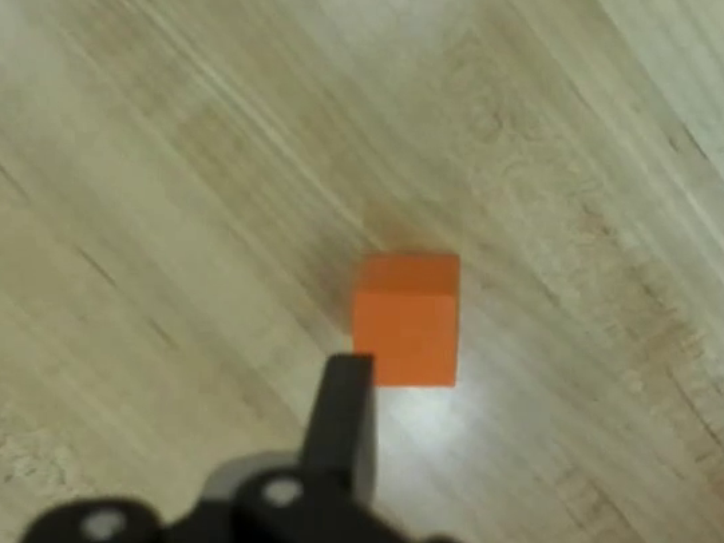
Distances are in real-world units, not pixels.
[request] Between the point at <54, 125> and the point at <570, 471>, what's the distance?
[reply] 17 cm
[request] At which pixel can you see an orange block, and how far away, in centimetres?
[reply] <411, 325>, 24 cm
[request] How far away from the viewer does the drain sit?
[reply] Not in the image
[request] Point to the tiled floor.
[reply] Tiled floor not found
